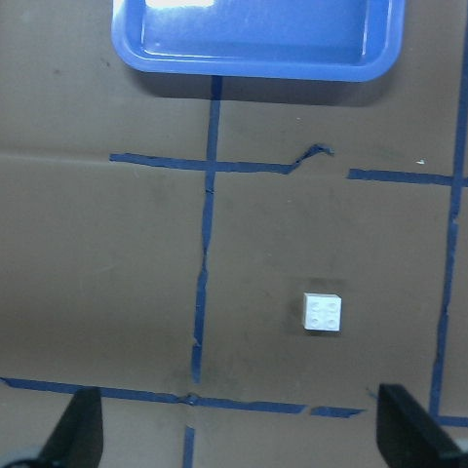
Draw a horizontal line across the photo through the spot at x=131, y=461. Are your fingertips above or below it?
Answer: The fingertips appear above the spot at x=131, y=461 in the photo.
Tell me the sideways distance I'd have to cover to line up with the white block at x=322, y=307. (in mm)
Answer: The left-right offset of the white block at x=322, y=307 with respect to the end effector is 99 mm to the right.
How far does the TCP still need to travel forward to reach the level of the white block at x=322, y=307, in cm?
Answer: Looking down the gripper's axis, the fingertips are behind the white block at x=322, y=307 by 26.6 cm.
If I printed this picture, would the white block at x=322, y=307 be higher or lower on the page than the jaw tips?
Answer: In the picture, the white block at x=322, y=307 appears higher than the jaw tips.
